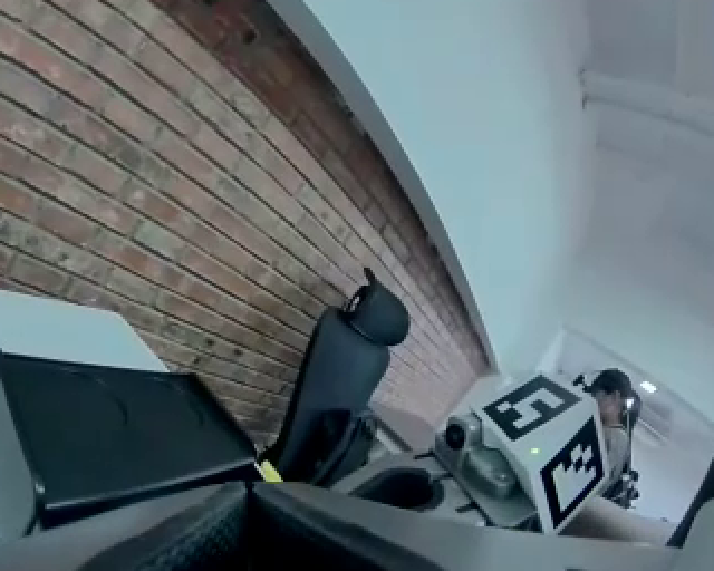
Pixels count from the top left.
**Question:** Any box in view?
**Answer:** Yes.

